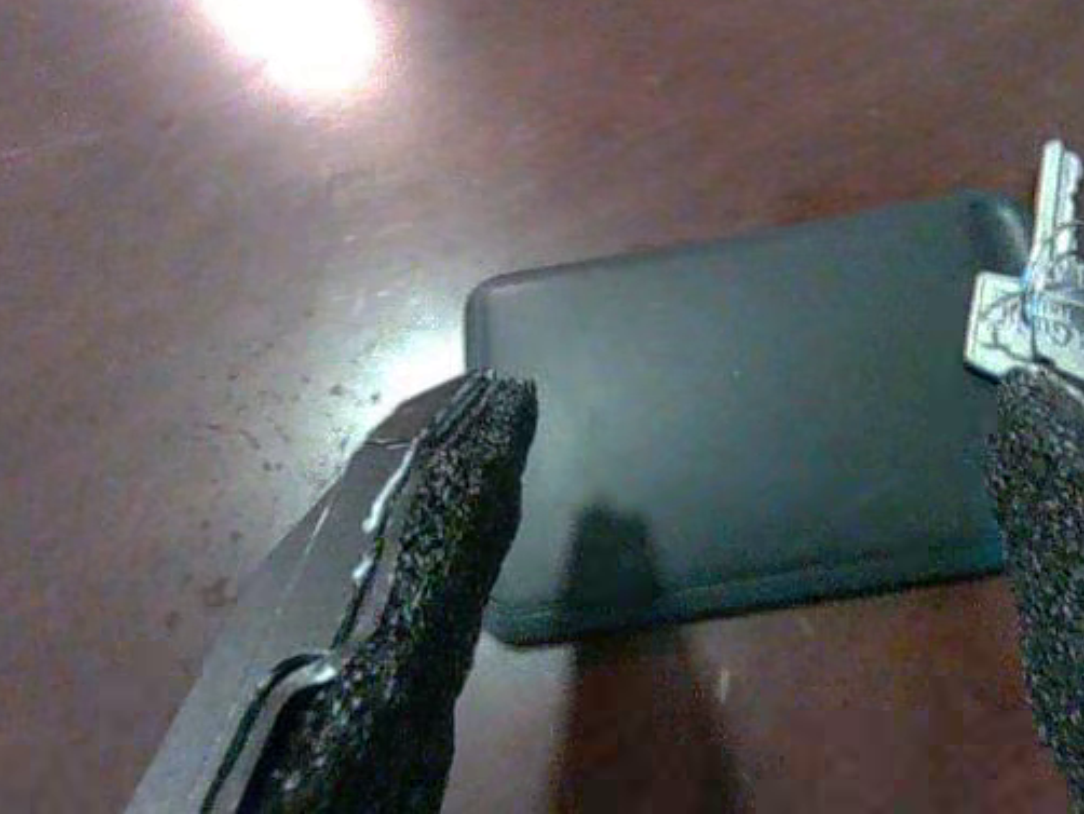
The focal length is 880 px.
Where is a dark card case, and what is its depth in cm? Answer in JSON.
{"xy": [765, 424], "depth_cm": 14.0}
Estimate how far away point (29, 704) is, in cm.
13.8
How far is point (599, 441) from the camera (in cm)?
14.3
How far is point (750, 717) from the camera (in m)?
0.125
